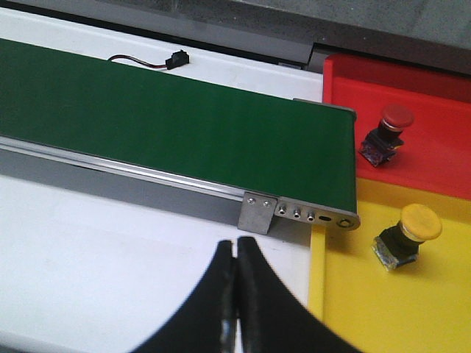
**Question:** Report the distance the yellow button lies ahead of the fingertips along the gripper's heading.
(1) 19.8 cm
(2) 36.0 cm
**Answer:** (1)

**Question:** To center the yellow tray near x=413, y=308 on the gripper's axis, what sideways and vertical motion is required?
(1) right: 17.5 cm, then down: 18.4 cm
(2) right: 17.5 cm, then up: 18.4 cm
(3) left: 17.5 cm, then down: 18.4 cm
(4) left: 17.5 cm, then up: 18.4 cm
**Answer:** (1)

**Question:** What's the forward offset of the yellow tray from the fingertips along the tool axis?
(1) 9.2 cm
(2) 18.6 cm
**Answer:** (2)

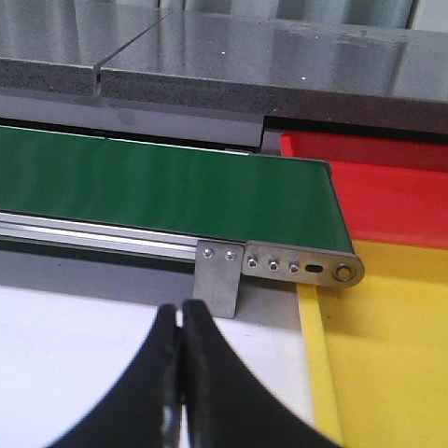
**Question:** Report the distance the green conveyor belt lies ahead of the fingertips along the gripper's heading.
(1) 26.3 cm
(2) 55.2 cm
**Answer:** (1)

